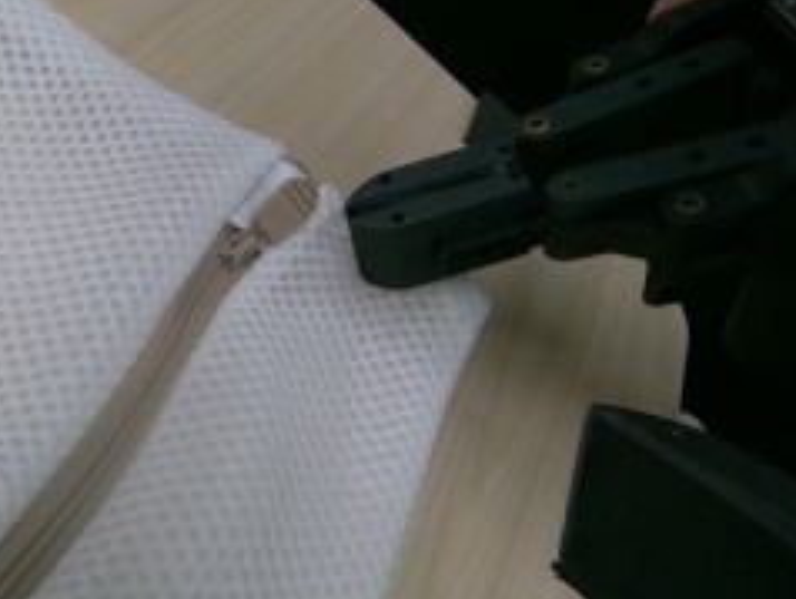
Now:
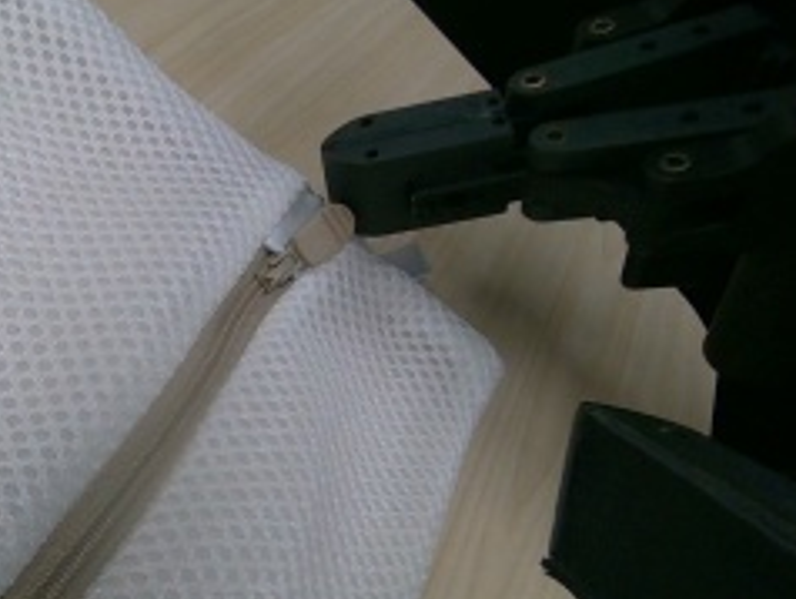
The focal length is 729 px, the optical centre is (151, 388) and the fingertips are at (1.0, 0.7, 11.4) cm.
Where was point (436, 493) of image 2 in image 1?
[407, 465]
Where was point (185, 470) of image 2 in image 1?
[149, 447]
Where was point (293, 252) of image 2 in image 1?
[255, 229]
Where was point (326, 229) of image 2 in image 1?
[287, 203]
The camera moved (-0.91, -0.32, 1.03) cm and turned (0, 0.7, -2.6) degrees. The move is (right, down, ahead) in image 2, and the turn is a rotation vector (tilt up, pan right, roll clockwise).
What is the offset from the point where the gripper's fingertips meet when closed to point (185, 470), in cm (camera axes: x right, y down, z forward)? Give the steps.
Same point in image 1: (149, 447)
Lens distortion: small
With the camera's turn undone = (149, 447) rotated by (0, -0.7, 2.6) degrees = (137, 447)
Shift in x = 137 - 185 = -48 px
Pixels from centre = 137 - 151 = -14 px
Depth = (focal length × move right - pixels from centre × move ahead) / shift = (729 × (-0.91) - (-14) × 1.03) / (-48) = (-663.39 - (-14.42)) / (-48) = -648.97 / (-48) = 13.5 cm
Right of the camera = (x - centre x) × depth / focal length = (185 - 151) × 13.5 / 729 = 0.6 cm
Down from the camera = (y - centre y) × depth / focal length = (470 - 388) × 13.5 / 729 = 1.5 cm
From the fingertips = (right, down, depth) - fingertips = (0.6, 1.5, 13.5) - (1.0, 0.7, 11.4) = (-0.4, 0.8, 2.1) cm
Would the fingertips close on that exact spot? no
